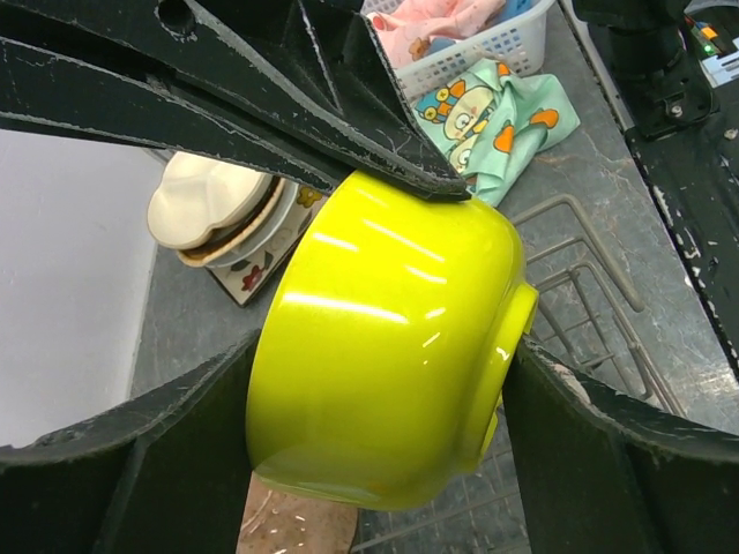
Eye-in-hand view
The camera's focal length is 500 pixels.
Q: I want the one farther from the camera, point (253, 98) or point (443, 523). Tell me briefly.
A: Point (443, 523).
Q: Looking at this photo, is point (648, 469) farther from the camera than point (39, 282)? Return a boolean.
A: false
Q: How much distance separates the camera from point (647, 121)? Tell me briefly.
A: 480 millimeters.
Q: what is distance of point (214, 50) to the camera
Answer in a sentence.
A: It's about 122 millimeters away.
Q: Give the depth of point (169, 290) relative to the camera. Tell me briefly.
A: About 780 millimeters from the camera.
